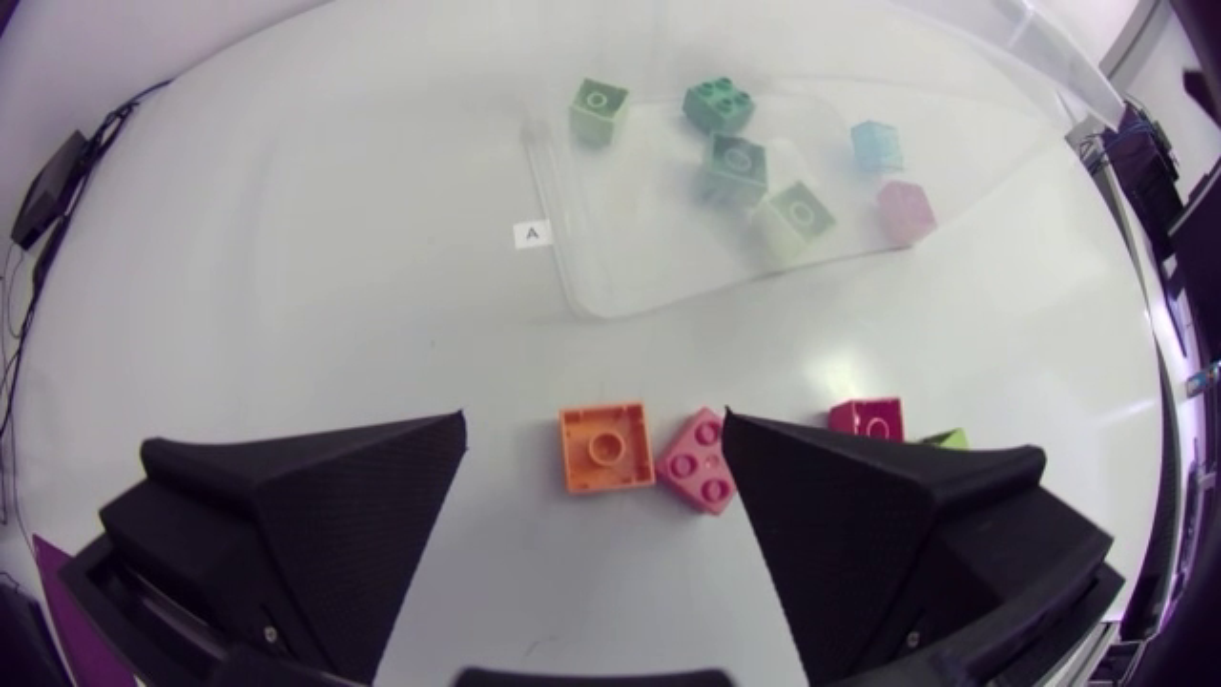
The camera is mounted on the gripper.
Query: If you stretched a string from the orange duplo brick near (603, 432) straight to the green duplo brick near (735, 159), how long would it be (millimetres)?
Result: 147 millimetres.
Query: For a two-finger grasp, how wide is the orange duplo brick near (603, 432) (millimetres)?
Result: 31 millimetres.
